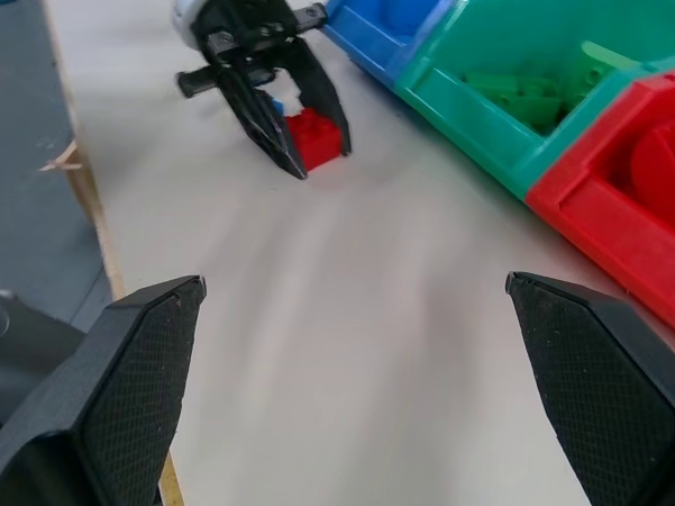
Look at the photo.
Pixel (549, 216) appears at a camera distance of 201 millimeters.
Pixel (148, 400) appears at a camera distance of 72 millimeters.
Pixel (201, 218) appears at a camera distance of 231 millimeters.
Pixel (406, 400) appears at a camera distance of 165 millimeters.
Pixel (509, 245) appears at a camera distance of 221 millimeters.
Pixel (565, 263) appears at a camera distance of 212 millimeters.
